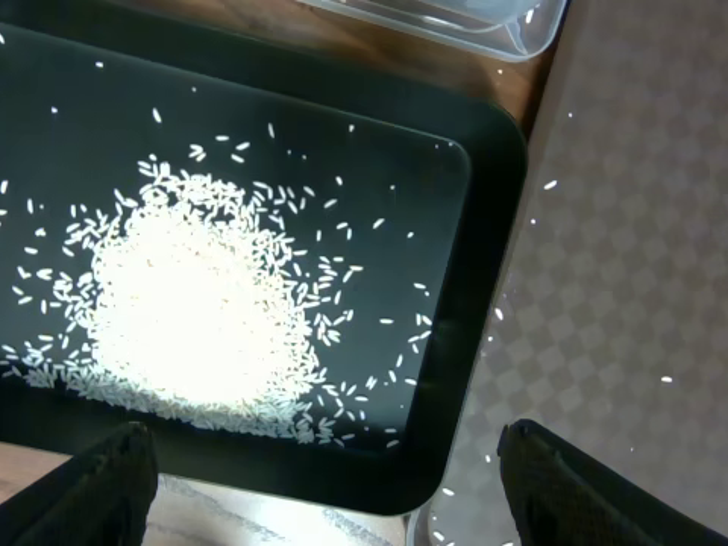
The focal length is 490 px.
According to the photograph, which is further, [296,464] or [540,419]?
[540,419]

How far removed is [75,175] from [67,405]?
11.2 cm

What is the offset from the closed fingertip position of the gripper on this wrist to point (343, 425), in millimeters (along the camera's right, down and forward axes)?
(-2, 45, 159)

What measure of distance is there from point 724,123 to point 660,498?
204mm

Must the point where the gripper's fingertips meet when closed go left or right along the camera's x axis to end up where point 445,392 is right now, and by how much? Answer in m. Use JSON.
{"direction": "right", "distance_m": 0.048}

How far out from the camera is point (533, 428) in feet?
0.297

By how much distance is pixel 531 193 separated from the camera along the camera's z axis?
0.838 feet

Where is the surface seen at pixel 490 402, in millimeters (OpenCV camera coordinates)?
(66, 68, 264)

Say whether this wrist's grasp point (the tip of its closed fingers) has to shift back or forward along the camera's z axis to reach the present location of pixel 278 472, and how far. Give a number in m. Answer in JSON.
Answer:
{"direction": "forward", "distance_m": 0.135}

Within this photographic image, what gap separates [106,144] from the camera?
0.736ft

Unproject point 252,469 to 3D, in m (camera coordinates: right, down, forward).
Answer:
(-0.052, 0.091, 0.225)

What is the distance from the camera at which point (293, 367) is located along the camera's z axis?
24.7 centimetres

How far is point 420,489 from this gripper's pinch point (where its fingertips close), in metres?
0.154

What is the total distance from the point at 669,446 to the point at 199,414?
0.254 meters

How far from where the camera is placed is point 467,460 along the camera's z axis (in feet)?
0.870

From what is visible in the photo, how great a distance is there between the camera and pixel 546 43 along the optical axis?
0.802 ft

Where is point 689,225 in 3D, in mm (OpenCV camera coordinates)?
(169, -25, 270)

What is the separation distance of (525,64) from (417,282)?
0.398ft

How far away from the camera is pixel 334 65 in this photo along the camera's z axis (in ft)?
0.675

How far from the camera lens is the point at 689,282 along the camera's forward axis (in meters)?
0.273

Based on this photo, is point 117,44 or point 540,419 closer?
point 117,44

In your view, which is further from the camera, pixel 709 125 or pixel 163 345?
pixel 709 125

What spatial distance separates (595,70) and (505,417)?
0.599 feet

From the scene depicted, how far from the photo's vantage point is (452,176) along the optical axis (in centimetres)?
24.9

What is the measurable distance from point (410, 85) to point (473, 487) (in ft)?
0.674
